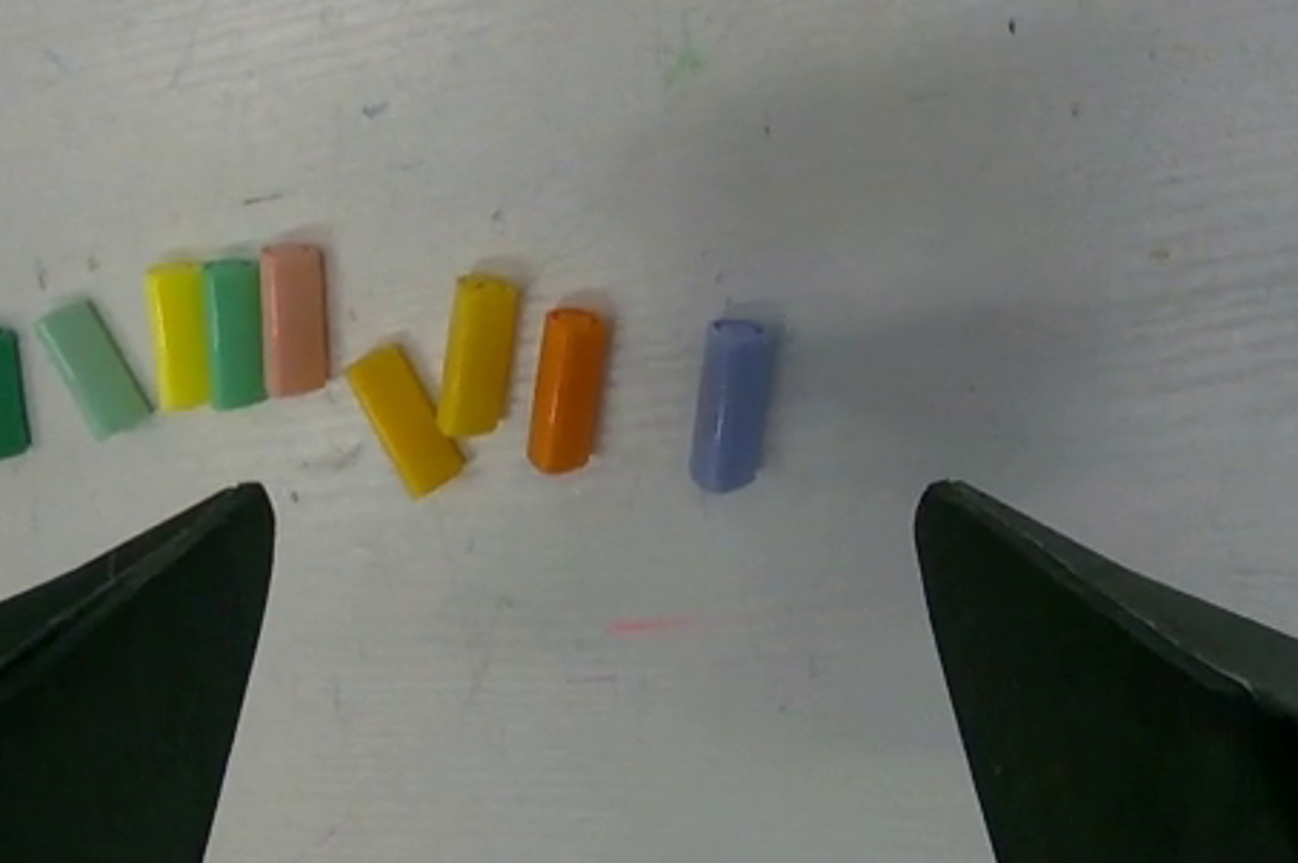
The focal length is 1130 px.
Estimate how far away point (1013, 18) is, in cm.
18.2
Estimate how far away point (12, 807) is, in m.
0.083
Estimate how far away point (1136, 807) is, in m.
0.091
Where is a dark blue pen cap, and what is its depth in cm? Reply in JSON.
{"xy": [741, 347], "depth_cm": 20.5}
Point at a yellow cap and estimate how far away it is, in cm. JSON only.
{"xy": [175, 284], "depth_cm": 23.5}
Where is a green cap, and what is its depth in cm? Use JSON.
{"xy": [81, 347], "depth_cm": 24.8}
